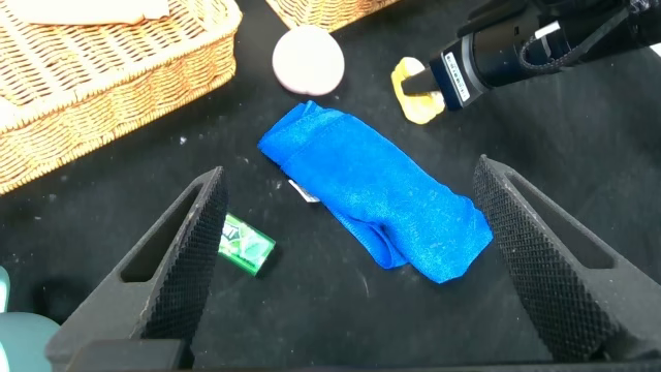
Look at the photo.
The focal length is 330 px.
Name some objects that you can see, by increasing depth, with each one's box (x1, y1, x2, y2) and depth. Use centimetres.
- wicker basket: [0, 0, 242, 194]; 21.1 cm
- green gum pack: [219, 213, 275, 276]; 25.4 cm
- blue cloth: [258, 101, 493, 283]; 25.8 cm
- white round object: [273, 25, 345, 96]; 32.2 cm

